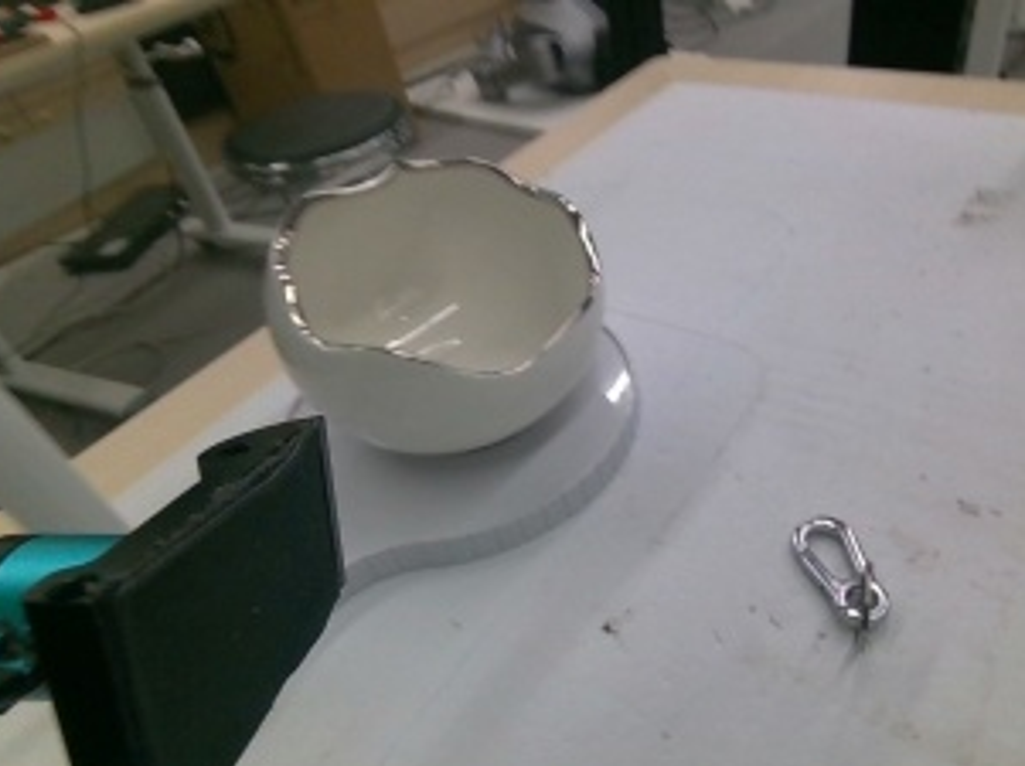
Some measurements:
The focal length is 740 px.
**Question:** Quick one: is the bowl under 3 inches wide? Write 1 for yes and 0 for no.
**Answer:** 0

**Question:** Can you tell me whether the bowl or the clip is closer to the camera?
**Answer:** the clip

